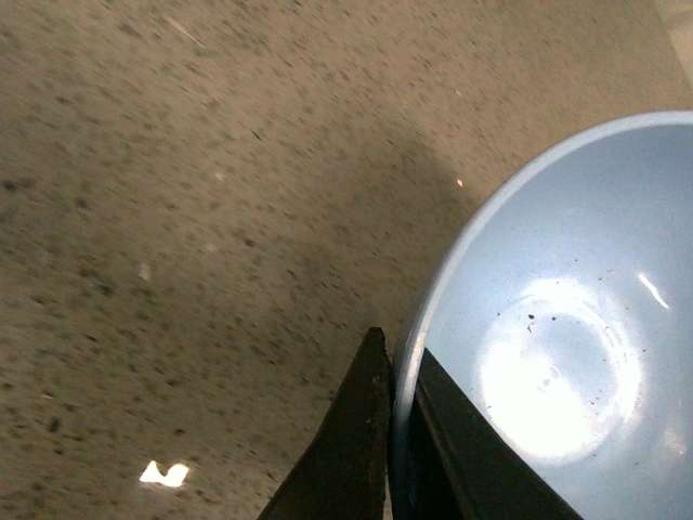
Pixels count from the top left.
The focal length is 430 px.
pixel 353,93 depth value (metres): 0.16
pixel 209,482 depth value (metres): 0.12
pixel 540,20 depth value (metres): 0.26
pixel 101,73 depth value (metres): 0.11
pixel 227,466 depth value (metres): 0.12
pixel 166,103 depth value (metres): 0.12
